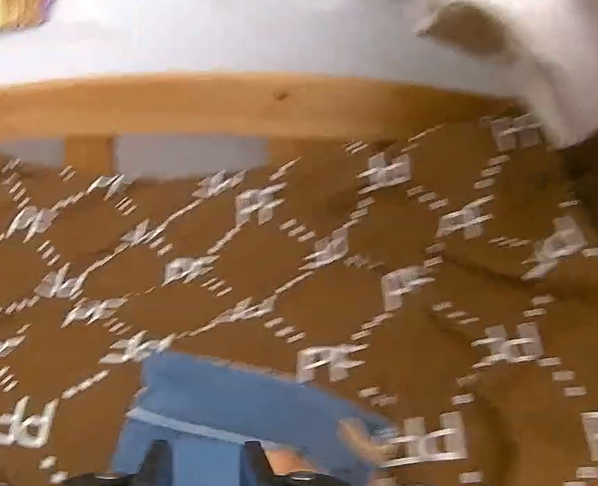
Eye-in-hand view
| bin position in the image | Bin not found. |
